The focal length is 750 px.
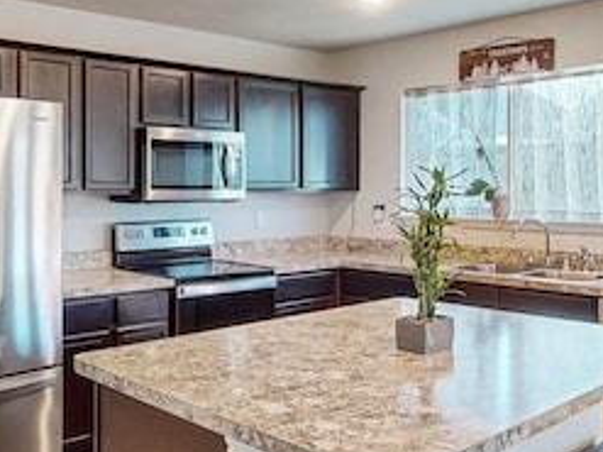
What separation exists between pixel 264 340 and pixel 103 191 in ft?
7.03

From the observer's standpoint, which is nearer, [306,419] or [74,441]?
[306,419]

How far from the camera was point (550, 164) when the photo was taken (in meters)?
4.70

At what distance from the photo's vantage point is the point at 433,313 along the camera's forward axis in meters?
2.24

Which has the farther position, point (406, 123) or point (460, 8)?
point (406, 123)

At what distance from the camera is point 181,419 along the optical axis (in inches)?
68.2

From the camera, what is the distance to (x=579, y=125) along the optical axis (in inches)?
180

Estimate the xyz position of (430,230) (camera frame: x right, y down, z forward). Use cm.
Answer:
(34, 1, 215)

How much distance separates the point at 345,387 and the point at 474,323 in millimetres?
1012

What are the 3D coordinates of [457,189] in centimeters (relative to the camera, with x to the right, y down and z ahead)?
(99, -25, 511)

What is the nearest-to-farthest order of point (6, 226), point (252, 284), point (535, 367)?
1. point (535, 367)
2. point (6, 226)
3. point (252, 284)

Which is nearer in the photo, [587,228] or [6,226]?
[6,226]

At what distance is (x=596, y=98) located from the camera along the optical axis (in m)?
4.50

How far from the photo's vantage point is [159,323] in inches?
151

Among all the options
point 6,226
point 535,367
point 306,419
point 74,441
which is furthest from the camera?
point 74,441

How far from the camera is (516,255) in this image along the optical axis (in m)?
4.73

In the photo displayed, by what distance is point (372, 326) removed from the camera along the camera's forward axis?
2524mm

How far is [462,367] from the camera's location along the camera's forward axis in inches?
80.0

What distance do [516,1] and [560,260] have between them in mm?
1491

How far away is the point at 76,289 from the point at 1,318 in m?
0.62

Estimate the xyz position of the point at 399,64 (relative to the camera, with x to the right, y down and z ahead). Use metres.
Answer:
(0.65, -1.14, 5.31)

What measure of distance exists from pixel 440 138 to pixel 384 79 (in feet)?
2.00

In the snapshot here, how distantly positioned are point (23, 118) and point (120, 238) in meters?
1.53
